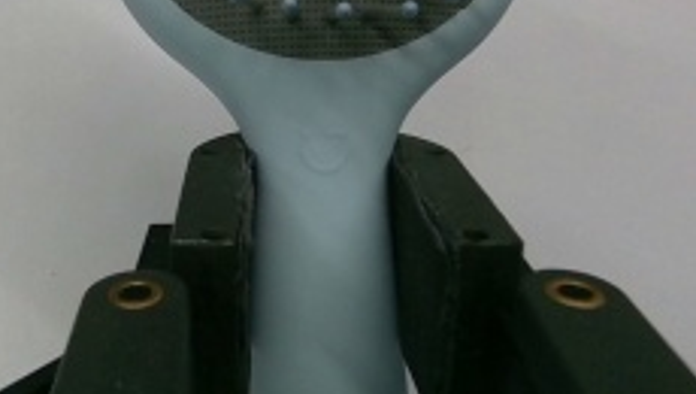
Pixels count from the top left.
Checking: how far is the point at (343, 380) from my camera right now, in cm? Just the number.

8.2

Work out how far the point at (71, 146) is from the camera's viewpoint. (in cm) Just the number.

19.0

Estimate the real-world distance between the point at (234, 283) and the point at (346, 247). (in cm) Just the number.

2.0

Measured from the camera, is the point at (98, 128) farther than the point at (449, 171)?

yes

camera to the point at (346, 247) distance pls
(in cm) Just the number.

8.3

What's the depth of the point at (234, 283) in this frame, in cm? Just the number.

6.6

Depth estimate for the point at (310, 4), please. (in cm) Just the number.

8.2

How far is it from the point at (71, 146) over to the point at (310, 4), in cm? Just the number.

13.4

